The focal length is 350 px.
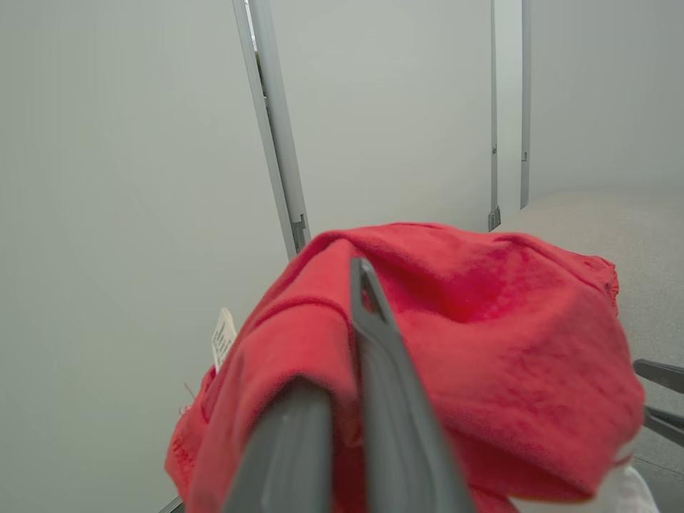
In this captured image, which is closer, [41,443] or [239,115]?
[41,443]

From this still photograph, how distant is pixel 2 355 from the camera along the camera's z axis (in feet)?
1.511

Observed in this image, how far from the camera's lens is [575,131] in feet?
4.117

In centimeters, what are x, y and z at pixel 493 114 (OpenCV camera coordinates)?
(63.6, -59.7, 141.7)

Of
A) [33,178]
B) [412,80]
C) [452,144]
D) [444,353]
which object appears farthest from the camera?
[452,144]

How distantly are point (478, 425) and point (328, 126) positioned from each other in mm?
809

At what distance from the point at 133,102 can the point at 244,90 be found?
0.649 feet

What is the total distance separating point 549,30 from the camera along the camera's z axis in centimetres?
119.4

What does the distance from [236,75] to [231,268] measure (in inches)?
14.16

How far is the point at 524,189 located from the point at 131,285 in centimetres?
151.0

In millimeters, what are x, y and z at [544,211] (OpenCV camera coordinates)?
(576, -129, 961)

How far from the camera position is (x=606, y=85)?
1122mm

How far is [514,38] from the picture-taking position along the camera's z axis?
1.283 metres

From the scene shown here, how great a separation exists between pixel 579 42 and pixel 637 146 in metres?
0.414

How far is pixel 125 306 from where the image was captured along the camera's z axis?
1.847ft

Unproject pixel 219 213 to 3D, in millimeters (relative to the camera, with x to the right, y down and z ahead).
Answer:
(-226, -80, 651)

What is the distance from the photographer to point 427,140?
110.4 centimetres

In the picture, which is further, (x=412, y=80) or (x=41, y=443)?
(x=412, y=80)

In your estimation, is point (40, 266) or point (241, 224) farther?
point (241, 224)

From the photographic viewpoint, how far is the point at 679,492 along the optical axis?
30.8cm

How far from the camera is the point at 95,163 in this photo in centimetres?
50.2

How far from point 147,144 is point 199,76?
0.148 m

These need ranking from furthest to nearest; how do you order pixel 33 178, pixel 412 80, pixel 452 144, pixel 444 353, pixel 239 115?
pixel 452 144
pixel 412 80
pixel 239 115
pixel 33 178
pixel 444 353
